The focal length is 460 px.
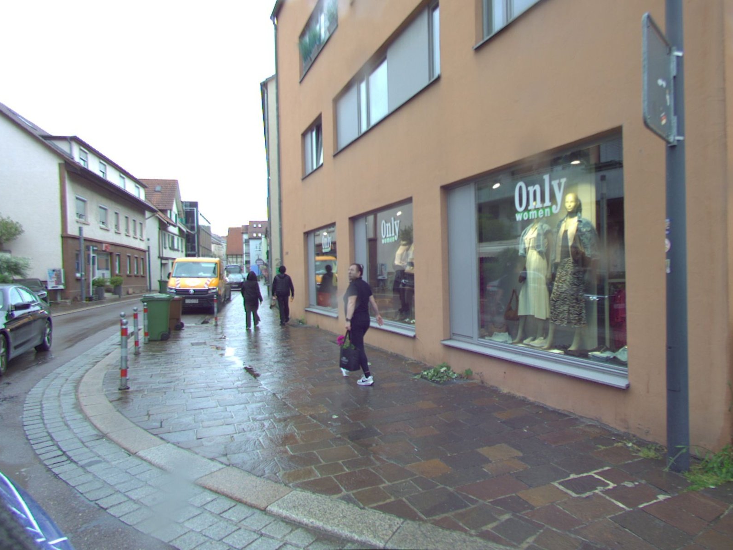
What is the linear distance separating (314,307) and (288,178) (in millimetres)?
4576

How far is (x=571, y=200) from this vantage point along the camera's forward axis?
485 cm

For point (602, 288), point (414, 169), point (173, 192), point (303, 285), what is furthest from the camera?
point (173, 192)

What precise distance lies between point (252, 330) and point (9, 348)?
19.7 ft

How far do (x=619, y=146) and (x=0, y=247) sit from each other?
28211mm

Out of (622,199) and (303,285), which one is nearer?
(622,199)

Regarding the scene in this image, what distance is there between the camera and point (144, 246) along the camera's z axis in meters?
39.0

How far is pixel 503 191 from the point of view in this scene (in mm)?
6519

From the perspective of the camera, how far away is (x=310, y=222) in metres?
13.0

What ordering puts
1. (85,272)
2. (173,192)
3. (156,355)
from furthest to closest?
(173,192)
(85,272)
(156,355)

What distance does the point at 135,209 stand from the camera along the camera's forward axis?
121ft

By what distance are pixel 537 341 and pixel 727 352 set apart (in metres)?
2.64

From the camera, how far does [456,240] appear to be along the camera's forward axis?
6.51 m

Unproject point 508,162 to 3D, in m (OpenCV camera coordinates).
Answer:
(1.69, -1.29, 5.33)

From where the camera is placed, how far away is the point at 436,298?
678 centimetres

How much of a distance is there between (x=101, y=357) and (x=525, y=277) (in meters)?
7.32

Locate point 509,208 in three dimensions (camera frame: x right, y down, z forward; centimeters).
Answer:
(204, -92, 644)

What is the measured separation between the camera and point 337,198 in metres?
10.8

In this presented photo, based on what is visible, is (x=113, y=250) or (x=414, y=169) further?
(x=113, y=250)

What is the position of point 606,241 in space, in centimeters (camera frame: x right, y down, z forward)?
(274, -37, 512)

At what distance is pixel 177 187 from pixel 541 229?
51.2 meters

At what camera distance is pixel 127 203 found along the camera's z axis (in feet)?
114

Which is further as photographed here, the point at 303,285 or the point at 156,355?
the point at 303,285
